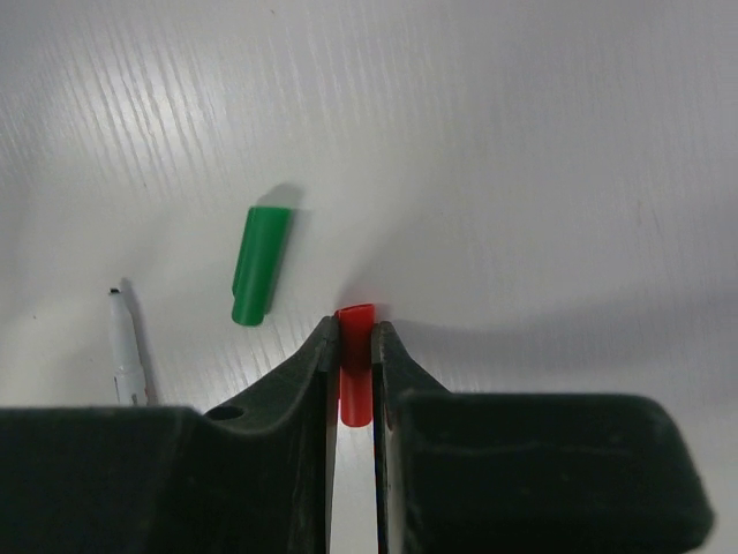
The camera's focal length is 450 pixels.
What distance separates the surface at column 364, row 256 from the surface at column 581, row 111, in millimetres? Approx. 77 mm
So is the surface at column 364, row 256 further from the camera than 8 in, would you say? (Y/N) N
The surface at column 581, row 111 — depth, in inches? Approx. 5.0 in
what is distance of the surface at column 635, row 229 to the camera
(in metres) Approx. 0.133 m
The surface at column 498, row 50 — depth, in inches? Approx. 5.0 in
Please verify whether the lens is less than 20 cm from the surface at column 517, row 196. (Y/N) Y
